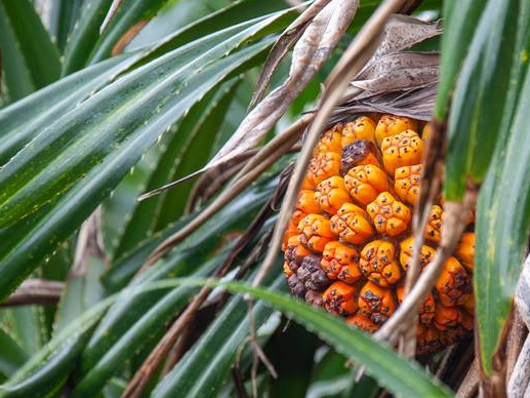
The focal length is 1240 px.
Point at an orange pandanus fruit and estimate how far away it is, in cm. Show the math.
Position in the image: (373, 233)
Opposite edges: (332, 127), (420, 352)
Size in the image = sqrt((420 - 332)^2 + (352 - 127)^2) = 242 px
True size ≈ 19.4 cm
Distance from the camera = focal length * true size / size in the image = 1240 * 19.4 / 242 = 99.4 cm
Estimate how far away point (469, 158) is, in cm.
71.7
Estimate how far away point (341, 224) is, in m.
0.99
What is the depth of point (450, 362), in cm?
109.3
